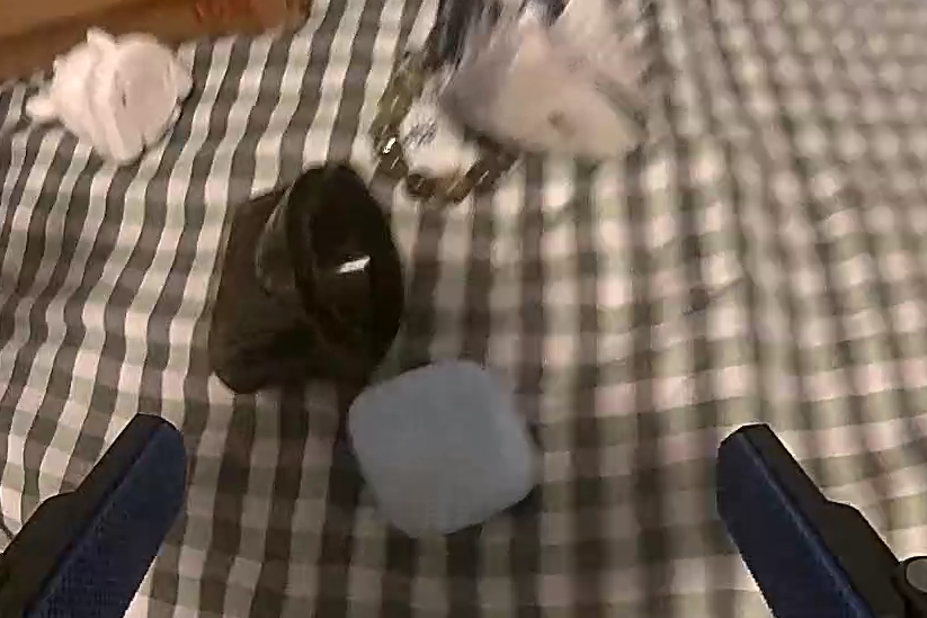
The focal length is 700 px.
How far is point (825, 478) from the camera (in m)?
0.18
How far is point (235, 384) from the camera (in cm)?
20.2
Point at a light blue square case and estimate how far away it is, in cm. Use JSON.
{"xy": [442, 462], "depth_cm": 18.6}
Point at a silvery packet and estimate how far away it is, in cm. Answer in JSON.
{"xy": [533, 50], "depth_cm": 19.9}
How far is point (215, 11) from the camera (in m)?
0.29
